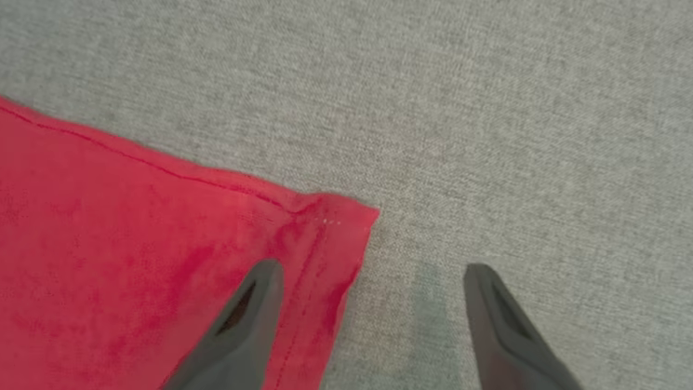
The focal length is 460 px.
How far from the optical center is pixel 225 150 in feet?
0.499

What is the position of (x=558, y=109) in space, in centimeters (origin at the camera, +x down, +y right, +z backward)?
(-2.9, 7.3, -15.9)

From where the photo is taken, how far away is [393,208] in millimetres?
153

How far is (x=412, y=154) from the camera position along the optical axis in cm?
15.5

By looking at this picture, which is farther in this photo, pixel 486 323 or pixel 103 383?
pixel 103 383

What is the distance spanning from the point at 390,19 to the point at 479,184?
6.4cm

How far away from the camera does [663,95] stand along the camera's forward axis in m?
0.162

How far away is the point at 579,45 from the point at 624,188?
53 millimetres

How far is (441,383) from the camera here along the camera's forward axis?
0.149 metres

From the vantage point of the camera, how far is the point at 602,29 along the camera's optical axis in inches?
6.43

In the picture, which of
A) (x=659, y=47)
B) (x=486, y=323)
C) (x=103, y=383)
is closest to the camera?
(x=486, y=323)

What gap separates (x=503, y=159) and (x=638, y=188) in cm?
5.0

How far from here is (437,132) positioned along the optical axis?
0.156 meters

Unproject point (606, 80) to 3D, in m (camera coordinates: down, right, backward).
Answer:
(-0.040, 0.091, -0.161)

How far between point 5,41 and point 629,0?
21.4 centimetres

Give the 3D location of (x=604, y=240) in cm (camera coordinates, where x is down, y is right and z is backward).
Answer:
(1.6, 8.9, -15.5)

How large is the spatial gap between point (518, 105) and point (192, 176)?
11.2cm

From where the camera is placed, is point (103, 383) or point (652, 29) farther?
point (652, 29)

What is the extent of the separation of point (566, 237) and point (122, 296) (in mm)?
149

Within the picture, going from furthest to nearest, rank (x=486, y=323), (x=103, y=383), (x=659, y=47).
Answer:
1. (x=659, y=47)
2. (x=103, y=383)
3. (x=486, y=323)

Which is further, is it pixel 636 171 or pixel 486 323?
pixel 636 171

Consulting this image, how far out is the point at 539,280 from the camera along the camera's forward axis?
15.3 centimetres

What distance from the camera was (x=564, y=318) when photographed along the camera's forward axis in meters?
0.152
